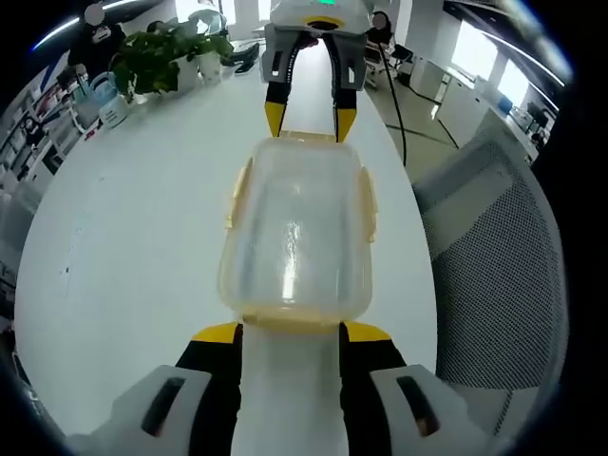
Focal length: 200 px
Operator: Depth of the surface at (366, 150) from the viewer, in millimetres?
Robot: Roughly 309 mm.
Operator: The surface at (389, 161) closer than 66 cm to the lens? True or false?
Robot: True
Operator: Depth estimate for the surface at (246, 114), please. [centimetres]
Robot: Somewhere near 35.6 cm.
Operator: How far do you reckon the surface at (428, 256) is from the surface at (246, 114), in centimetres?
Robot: 41.1 cm or so.
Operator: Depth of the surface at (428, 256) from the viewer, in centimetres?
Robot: I'd say 21.8 cm.
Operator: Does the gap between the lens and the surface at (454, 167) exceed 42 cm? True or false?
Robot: False
